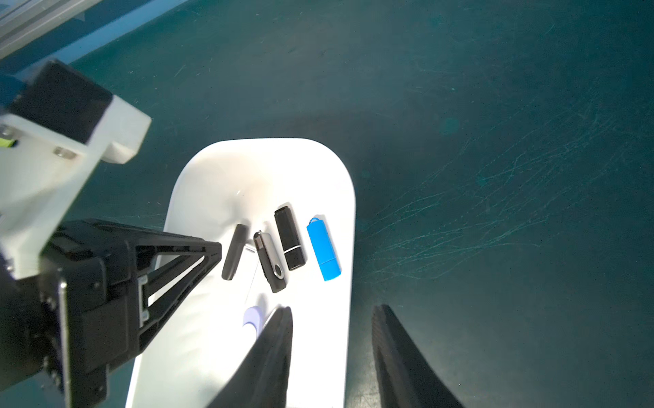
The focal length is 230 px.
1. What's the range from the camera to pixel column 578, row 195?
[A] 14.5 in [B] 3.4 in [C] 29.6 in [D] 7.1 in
D
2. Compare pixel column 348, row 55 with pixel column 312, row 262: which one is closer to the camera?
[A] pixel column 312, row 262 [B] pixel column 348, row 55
A
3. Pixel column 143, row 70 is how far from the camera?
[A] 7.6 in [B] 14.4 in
B
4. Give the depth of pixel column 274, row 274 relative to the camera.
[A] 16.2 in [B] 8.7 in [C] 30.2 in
B
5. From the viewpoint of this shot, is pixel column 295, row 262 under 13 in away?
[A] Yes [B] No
A
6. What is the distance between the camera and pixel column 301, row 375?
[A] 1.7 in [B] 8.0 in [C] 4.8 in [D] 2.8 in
B
